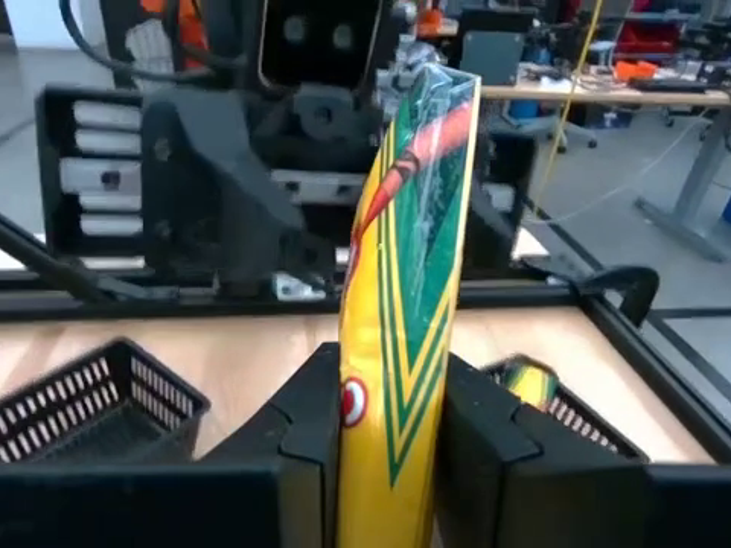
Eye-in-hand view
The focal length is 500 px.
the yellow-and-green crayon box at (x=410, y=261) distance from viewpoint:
84 millimeters
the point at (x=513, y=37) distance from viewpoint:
2071 millimeters
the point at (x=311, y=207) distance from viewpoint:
188 millimeters
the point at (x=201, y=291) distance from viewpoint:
502 millimeters
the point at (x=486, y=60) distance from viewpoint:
2088 millimeters
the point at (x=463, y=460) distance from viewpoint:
74 millimeters
